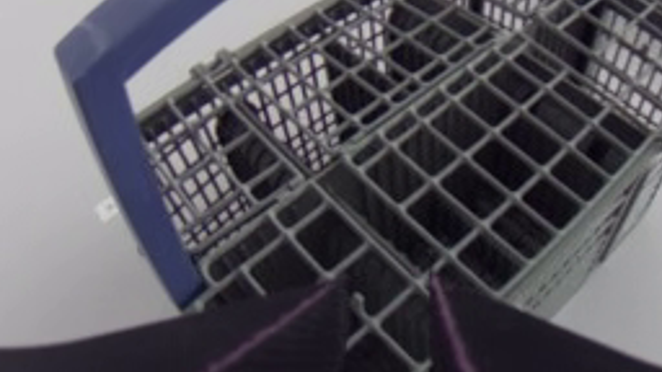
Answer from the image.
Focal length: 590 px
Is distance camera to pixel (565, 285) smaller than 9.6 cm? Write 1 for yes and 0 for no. 0
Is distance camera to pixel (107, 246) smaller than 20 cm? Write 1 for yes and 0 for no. 0
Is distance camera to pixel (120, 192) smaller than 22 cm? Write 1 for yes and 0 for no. 1
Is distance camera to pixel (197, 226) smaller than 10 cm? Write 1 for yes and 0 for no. 0
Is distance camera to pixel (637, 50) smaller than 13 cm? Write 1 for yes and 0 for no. 0
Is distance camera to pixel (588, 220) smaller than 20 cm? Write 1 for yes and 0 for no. 1
